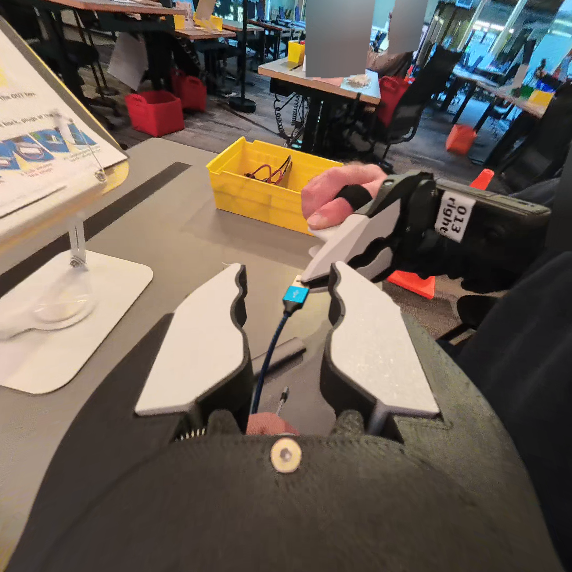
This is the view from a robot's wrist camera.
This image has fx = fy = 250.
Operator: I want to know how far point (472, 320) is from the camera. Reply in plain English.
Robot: From the viewpoint of this photo, point (472, 320) is 42.7 cm away.
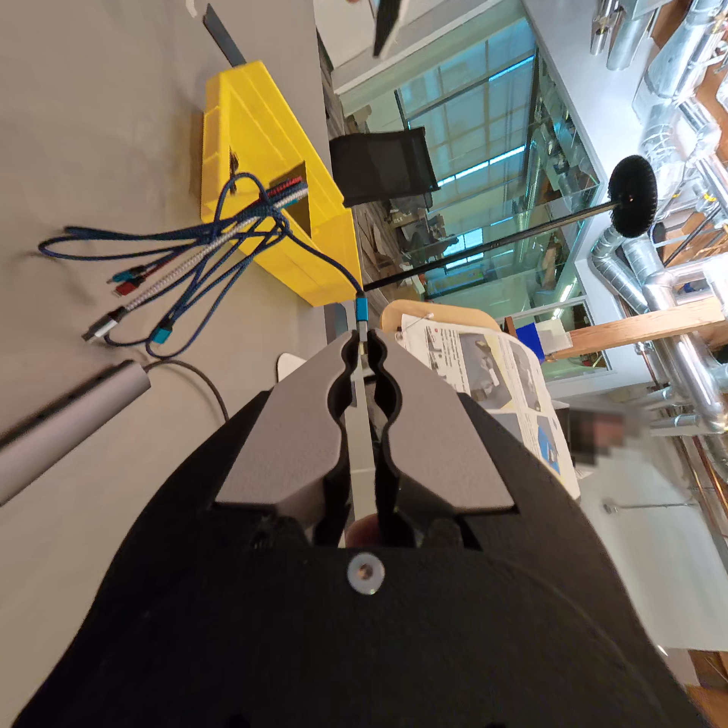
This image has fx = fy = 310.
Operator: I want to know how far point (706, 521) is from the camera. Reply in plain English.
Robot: From the viewpoint of this photo, point (706, 521) is 331.1 cm away.
